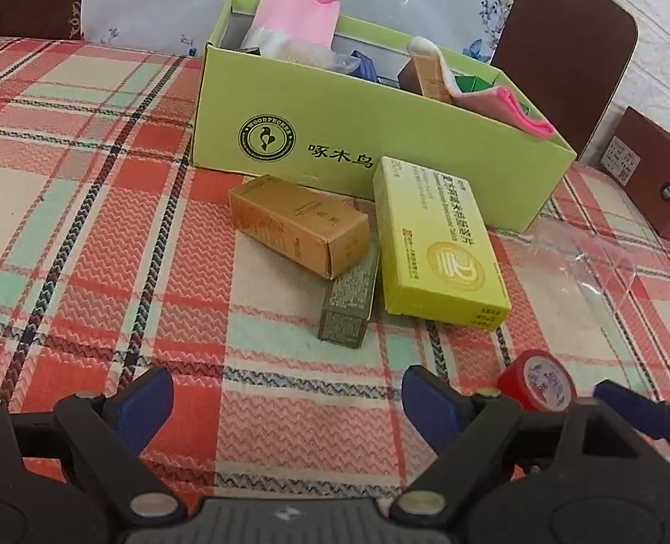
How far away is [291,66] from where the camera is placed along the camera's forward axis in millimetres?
248

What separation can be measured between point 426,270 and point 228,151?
0.501ft

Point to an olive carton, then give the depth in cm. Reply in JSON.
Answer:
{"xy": [349, 301], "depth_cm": 22.2}

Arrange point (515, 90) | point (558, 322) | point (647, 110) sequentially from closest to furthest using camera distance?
1. point (558, 322)
2. point (515, 90)
3. point (647, 110)

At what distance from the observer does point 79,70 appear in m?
0.351

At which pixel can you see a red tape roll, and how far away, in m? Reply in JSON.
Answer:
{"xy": [535, 389], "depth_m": 0.226}

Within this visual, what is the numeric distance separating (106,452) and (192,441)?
0.109m

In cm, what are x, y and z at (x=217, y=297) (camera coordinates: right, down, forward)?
(-6.0, 1.4, 22.7)

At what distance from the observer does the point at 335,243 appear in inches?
8.75

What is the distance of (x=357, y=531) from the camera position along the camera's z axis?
54 mm

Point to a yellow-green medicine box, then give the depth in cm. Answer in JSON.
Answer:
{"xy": [438, 246], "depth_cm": 24.8}

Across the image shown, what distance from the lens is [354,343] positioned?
0.745 feet

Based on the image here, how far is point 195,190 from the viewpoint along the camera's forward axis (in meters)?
0.282

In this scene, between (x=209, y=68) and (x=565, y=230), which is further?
(x=565, y=230)

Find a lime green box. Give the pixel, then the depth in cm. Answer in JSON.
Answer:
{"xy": [355, 142], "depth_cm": 29.4}

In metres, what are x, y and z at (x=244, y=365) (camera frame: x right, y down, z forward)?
(-0.041, 0.043, 0.203)

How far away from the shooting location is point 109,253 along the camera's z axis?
22.2cm

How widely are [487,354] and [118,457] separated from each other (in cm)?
23.1

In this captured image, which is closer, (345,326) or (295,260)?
(345,326)

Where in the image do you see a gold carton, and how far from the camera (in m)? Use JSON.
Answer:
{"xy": [300, 224], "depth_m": 0.229}

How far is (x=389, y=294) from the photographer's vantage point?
0.228m

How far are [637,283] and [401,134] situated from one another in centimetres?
31.6
